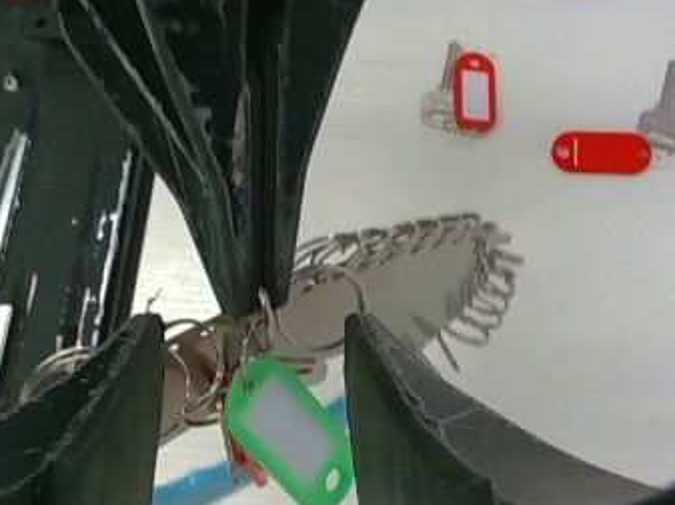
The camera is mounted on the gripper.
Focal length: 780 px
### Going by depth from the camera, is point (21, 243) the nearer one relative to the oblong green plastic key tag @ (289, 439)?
No.

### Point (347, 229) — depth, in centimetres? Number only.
40

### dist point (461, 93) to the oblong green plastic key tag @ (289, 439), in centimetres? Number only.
28

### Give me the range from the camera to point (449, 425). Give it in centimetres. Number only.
9

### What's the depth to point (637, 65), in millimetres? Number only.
427

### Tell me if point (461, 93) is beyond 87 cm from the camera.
No.

